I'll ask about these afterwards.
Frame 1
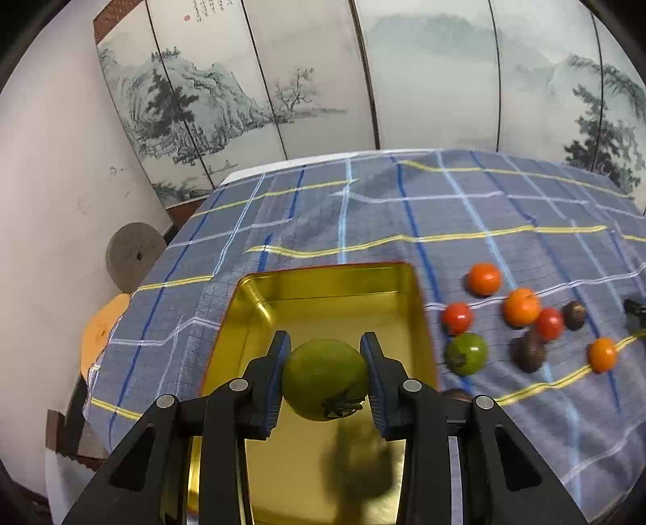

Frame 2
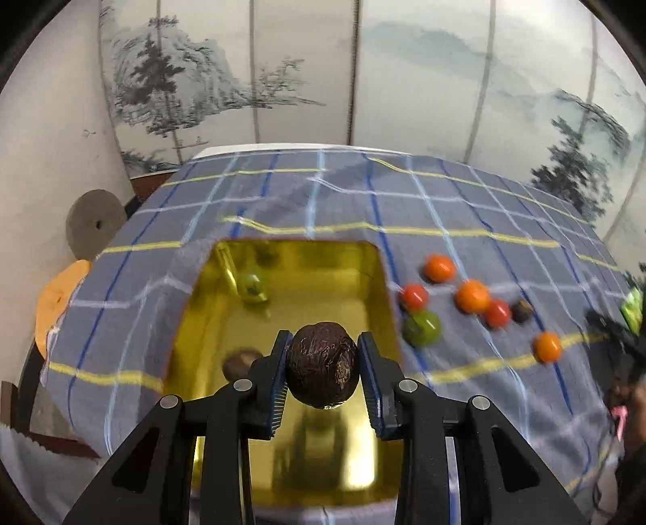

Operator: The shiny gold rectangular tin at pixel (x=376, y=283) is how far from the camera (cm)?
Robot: ~24.4 cm
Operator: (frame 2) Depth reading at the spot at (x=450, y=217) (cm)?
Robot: ~38.0 cm
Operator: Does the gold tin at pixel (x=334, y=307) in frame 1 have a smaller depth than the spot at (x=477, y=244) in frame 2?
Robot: yes
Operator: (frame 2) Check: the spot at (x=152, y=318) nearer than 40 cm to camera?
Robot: yes
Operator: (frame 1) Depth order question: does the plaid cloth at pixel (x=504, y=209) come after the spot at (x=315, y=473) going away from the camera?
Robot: yes
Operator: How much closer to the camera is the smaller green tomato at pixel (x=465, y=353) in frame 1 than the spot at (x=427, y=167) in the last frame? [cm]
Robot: 34.8 cm
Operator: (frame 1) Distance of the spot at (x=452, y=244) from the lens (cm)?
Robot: ~28.7 cm
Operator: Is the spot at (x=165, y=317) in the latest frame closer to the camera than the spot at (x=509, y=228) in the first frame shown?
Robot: yes
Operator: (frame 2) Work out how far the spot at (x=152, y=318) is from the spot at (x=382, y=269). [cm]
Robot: ~22.8 cm
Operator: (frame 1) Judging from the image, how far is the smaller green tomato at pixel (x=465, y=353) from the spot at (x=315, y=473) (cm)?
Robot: ~15.3 cm
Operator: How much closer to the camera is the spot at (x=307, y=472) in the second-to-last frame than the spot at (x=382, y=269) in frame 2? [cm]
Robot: 7.5 cm
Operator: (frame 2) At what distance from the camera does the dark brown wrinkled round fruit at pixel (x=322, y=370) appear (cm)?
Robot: ~9.2 cm
